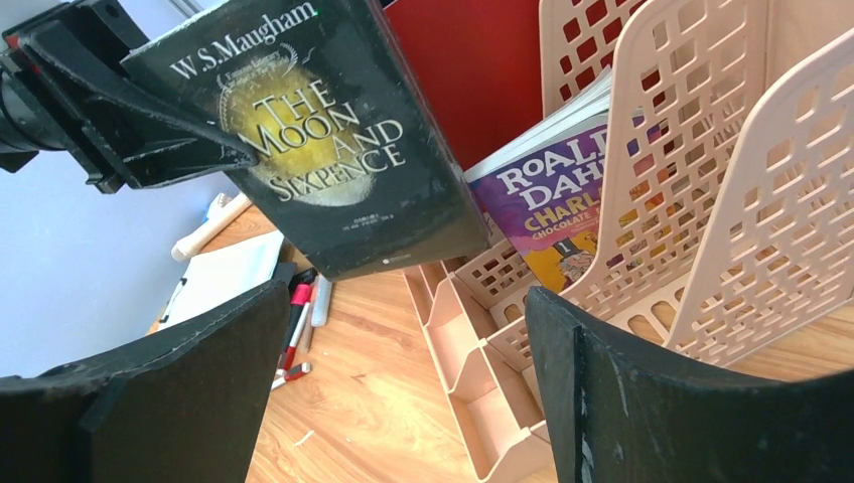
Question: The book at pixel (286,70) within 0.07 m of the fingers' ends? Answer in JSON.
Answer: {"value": false}

